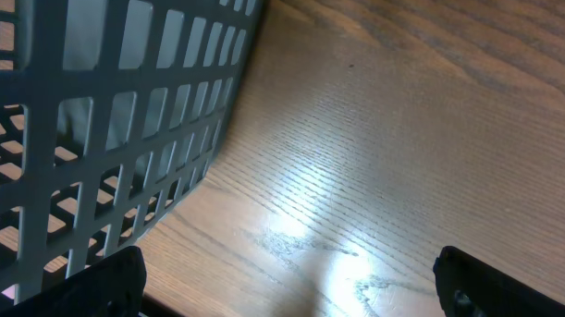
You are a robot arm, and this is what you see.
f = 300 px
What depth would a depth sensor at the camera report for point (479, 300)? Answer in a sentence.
Along the camera's viewing axis, point (479, 300) is 7 cm out.
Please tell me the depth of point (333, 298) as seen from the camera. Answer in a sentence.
The distance from the camera to point (333, 298) comes out to 32 cm.
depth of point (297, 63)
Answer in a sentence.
From the viewpoint of this photo, point (297, 63) is 26 cm away.
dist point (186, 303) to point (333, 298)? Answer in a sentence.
Taking depth into account, point (186, 303) and point (333, 298) are 19 cm apart.
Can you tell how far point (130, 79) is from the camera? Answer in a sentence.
Measured from the camera, point (130, 79) is 12 cm away.
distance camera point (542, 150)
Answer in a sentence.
Looking through the camera, point (542, 150) is about 23 cm away.
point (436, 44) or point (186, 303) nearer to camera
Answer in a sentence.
When point (436, 44) and point (186, 303) are compared by distance to the camera, the closer is point (436, 44).
